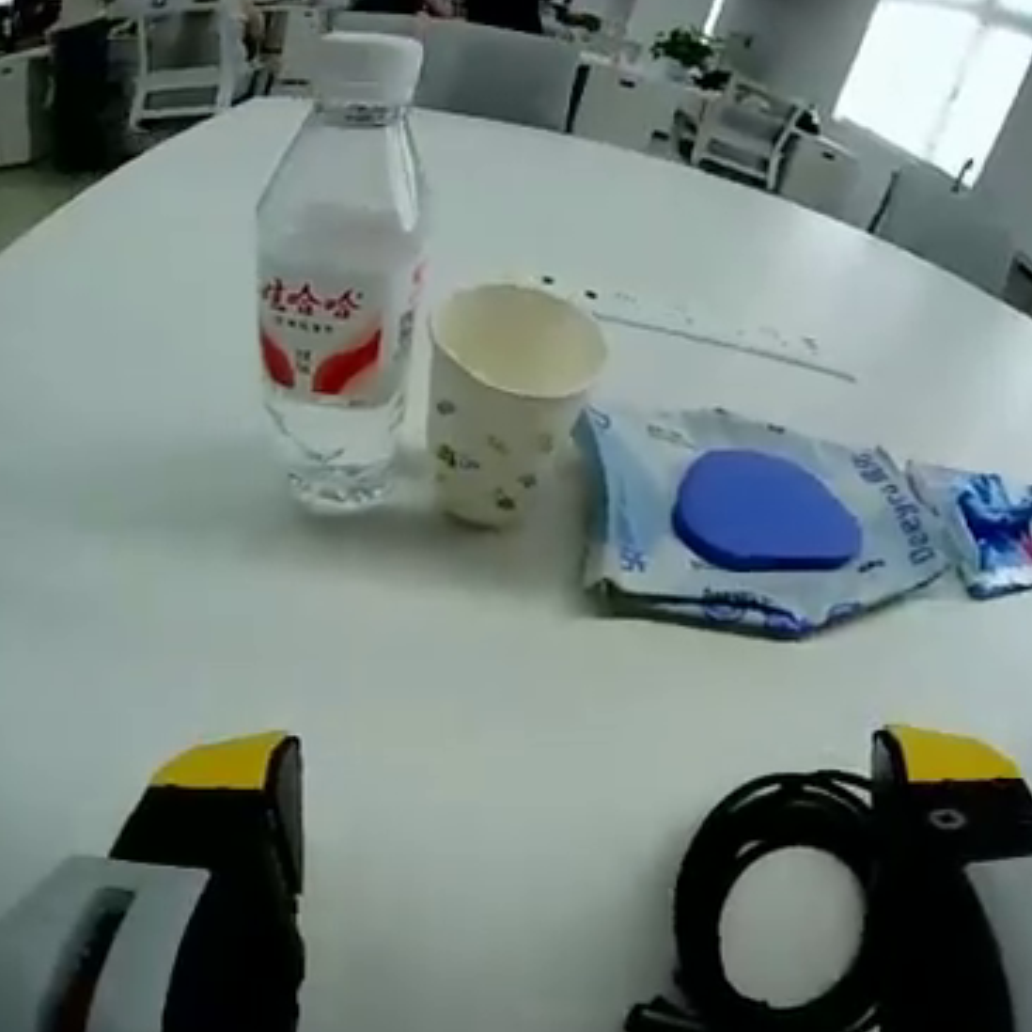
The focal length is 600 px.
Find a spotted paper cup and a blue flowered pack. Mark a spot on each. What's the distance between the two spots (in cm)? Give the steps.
Spotted paper cup: pixel (506, 401), depth ≈ 18.7 cm
Blue flowered pack: pixel (993, 523), depth ≈ 32.7 cm
Difference in the image plane ≈ 30.0 cm
Depth difference = 32.7 - 18.7 = 14.0 cm
Total distance = √(difference in the image plane² + depth difference²) = √(30.0² + 14.0²) = 33.1 cm
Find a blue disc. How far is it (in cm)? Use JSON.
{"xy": [754, 514], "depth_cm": 27.9}
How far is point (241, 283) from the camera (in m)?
0.324
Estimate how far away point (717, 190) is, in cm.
81.1
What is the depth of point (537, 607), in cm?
22.5
